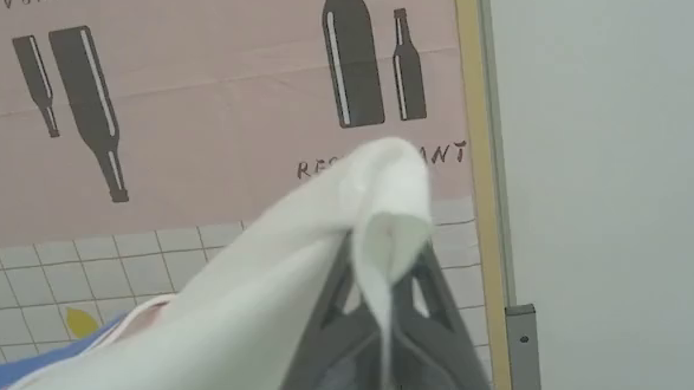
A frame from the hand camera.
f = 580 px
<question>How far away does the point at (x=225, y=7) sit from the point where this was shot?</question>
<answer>22 in.</answer>
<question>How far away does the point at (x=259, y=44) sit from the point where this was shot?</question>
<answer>22 in.</answer>
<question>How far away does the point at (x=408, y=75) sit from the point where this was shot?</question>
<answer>22 in.</answer>
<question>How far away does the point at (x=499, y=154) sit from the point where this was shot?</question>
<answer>29 in.</answer>
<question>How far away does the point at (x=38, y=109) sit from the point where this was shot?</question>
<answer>24 in.</answer>
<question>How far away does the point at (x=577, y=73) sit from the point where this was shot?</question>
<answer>27 in.</answer>
